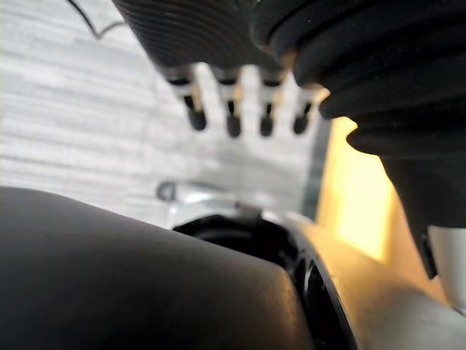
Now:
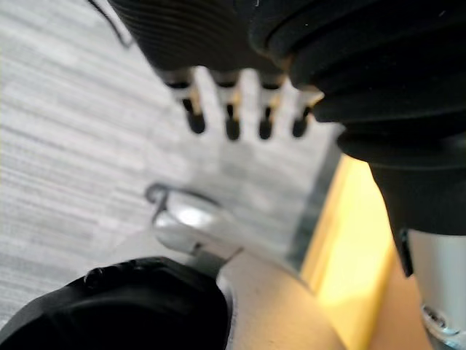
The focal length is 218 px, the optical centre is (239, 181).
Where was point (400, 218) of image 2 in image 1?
on the gripper
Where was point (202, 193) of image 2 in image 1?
[207, 184]
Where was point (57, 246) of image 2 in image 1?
hidden
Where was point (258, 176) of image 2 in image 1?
[257, 158]
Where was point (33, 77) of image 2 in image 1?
[26, 104]
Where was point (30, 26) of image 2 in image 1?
[13, 56]
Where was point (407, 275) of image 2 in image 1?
on the gripper
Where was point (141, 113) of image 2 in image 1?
[135, 119]
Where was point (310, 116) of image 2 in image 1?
on the gripper
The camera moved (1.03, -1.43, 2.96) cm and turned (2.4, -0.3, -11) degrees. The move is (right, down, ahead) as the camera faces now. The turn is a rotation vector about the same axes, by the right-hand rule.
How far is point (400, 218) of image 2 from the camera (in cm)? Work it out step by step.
Match in image 1: it moves with the camera, so can't triangulate
Estimated depth ≈ 6.8 cm
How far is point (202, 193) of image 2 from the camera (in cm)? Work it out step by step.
Match in image 1: (207, 184)
Lens distortion: small
Without the rotation = (207, 184) rotated by (-2.4, 0.3, 11) degrees = (207, 187)
Shift in y = 187 − 193 = -6 px, too small to triangulate
Estimated depth ≈ 56.2 cm
